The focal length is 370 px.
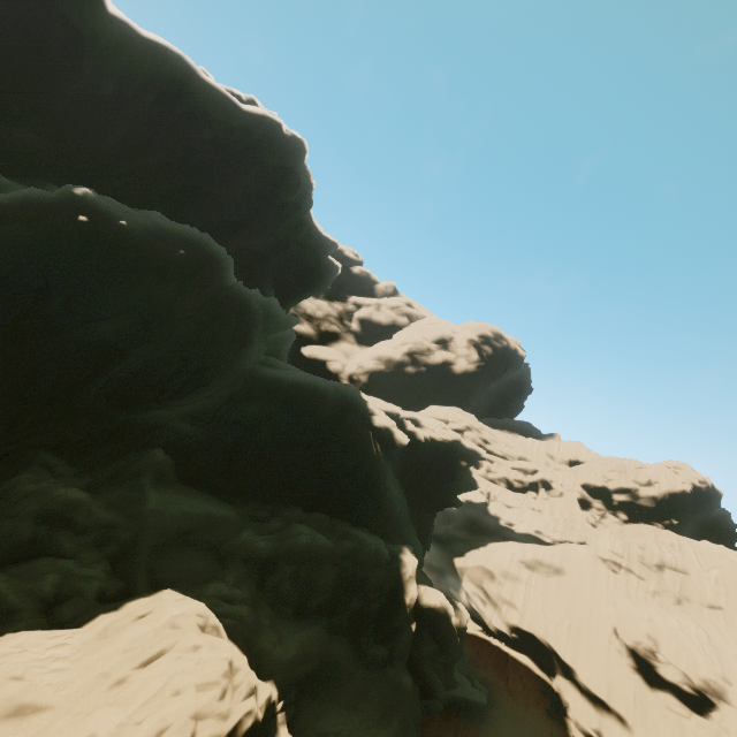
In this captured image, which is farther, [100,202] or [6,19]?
[6,19]

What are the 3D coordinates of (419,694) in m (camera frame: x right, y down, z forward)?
(2.64, 16.81, 18.97)

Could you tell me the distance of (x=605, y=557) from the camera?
3916 cm

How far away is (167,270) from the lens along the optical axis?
19.2 m

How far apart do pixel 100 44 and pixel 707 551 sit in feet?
253

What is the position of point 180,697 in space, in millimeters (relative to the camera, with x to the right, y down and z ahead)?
(-4427, 7730, 8664)

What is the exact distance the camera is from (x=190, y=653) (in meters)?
9.94

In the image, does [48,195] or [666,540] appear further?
[666,540]

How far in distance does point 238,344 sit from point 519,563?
38307 millimetres

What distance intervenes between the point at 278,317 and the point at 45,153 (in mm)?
21575

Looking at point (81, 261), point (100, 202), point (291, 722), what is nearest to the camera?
point (291, 722)

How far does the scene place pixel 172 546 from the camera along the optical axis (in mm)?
15367

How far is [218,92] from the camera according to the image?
3509 cm

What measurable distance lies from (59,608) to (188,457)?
37.1 feet

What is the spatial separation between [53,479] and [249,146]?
34.4 meters

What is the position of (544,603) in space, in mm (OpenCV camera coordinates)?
(17603, 23605, 36938)

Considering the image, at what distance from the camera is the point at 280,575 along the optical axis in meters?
17.6

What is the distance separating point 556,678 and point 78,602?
128ft

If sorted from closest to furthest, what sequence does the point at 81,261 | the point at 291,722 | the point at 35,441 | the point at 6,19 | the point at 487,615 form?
the point at 291,722, the point at 81,261, the point at 35,441, the point at 6,19, the point at 487,615

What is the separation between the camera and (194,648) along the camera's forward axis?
10.1 meters

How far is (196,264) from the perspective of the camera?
21.0 meters

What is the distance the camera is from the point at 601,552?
39.5 meters

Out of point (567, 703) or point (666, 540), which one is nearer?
point (567, 703)
